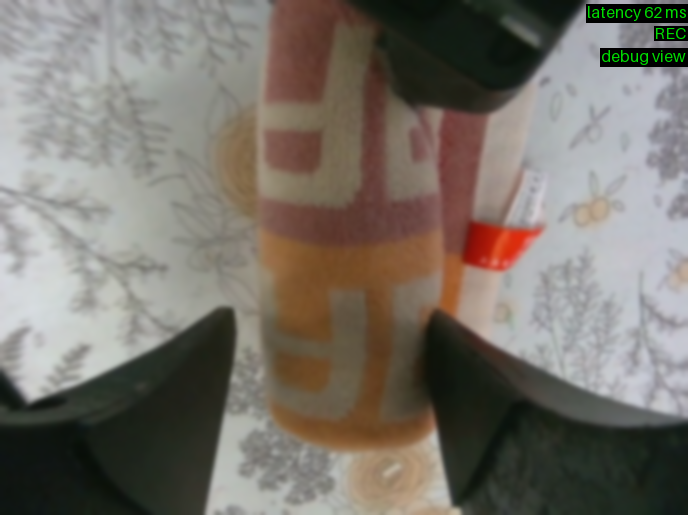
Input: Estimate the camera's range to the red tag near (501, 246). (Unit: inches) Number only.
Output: 6.4
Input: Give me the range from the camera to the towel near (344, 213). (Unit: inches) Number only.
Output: 4.4
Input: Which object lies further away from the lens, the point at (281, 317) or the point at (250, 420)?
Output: point at (250, 420)
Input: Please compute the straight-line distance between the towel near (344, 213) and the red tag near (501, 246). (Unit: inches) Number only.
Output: 2.9
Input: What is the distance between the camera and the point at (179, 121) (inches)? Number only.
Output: 5.9
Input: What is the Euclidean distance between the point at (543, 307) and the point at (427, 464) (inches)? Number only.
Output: 3.5
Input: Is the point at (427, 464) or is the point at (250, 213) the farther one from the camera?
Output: point at (427, 464)
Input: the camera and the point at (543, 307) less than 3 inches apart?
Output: No.
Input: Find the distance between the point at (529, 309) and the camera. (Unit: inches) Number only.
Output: 8.0
